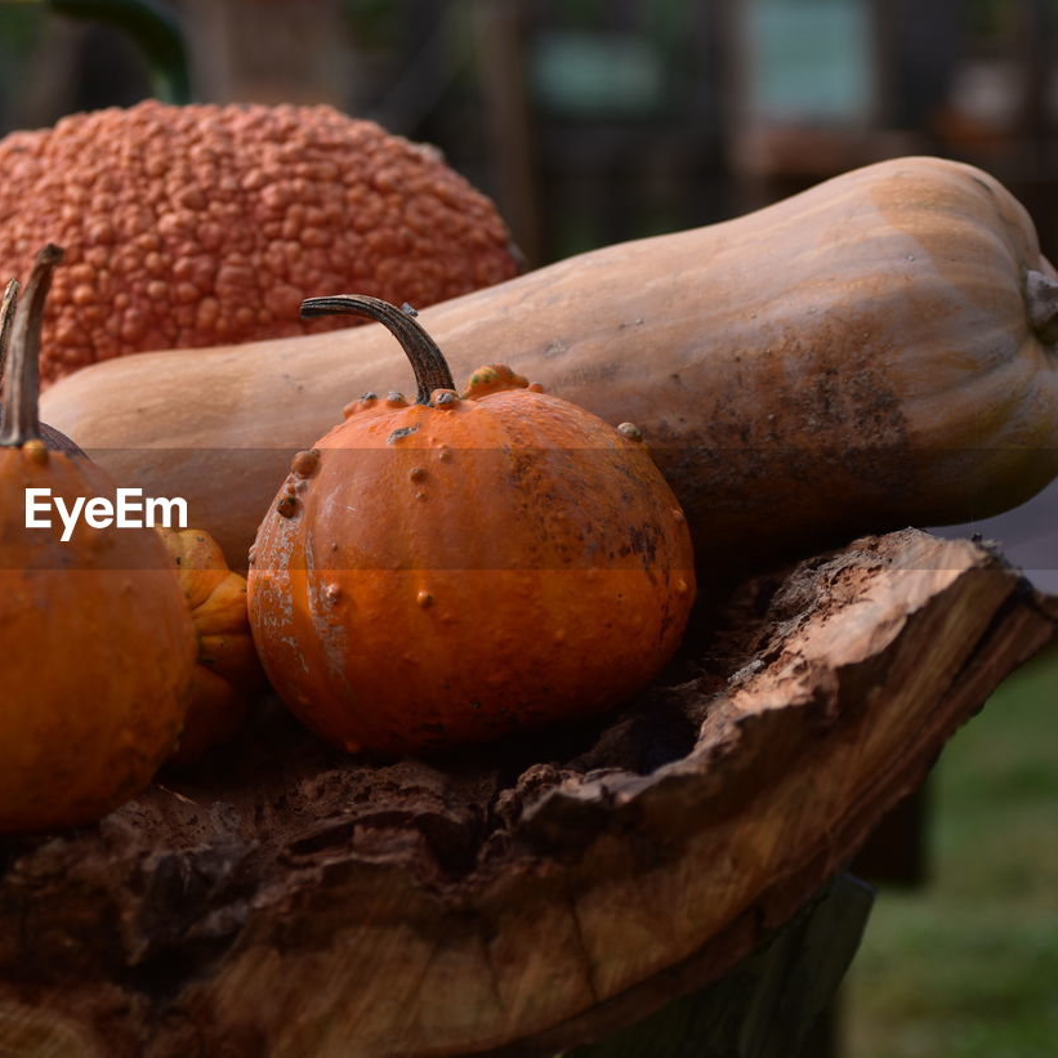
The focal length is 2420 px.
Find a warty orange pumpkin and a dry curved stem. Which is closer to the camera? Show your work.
Warty orange pumpkin: at (186, 230), depth ≈ 77.1 cm
Dry curved stem: at (26, 356), depth ≈ 55.5 cm
Compare the depths: 55.5 < 77.1
Answer: dry curved stem
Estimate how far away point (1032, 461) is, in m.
0.675
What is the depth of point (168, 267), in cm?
77.0
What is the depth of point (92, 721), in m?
0.533
